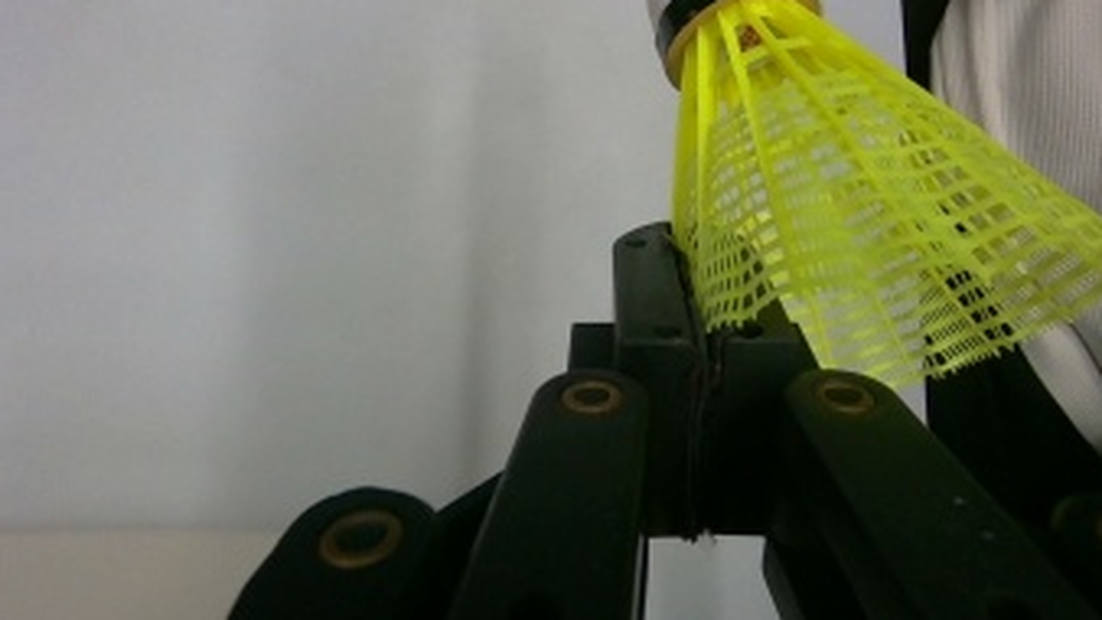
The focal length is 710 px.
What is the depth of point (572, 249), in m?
0.287
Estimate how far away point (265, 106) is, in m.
0.292
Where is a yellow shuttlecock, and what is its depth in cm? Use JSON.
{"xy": [862, 213], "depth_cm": 8.8}
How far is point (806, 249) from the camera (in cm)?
8.8
